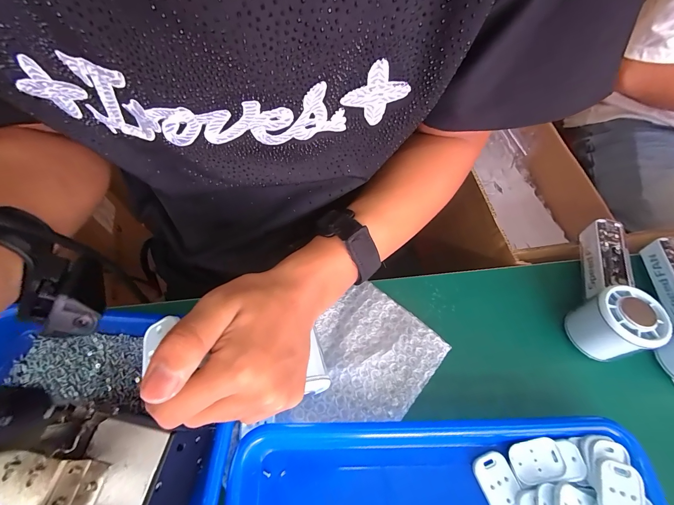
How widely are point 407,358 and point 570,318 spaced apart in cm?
17.3

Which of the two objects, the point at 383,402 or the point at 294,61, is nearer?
the point at 294,61

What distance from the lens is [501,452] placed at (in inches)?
10.72

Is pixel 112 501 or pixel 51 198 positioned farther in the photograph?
pixel 51 198

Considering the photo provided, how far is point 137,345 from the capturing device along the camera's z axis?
1.009 ft

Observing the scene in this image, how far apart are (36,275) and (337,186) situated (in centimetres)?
21.1

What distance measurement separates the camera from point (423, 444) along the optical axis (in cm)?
27.6

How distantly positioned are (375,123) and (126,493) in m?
0.276

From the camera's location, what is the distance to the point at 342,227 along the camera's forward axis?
256 mm

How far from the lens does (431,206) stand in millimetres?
295

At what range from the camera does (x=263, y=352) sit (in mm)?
186

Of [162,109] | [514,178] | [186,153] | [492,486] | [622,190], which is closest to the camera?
[162,109]

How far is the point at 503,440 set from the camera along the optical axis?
0.273 meters

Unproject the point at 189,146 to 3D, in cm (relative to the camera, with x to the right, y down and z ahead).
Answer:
(-9.7, -6.9, 20.8)

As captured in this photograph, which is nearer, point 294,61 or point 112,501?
point 294,61

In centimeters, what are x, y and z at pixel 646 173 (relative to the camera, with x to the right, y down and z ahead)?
(60.0, -15.4, 61.9)

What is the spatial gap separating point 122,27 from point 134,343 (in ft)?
0.879

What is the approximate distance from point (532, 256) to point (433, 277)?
132mm

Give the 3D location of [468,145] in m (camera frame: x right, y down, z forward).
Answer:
(0.121, -0.098, 0.293)

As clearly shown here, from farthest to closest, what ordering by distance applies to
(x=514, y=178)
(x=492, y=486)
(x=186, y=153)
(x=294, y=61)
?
1. (x=514, y=178)
2. (x=492, y=486)
3. (x=186, y=153)
4. (x=294, y=61)

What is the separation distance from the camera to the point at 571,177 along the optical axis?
0.690 m

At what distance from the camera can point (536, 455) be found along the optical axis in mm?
266

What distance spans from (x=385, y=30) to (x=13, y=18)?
0.599 ft
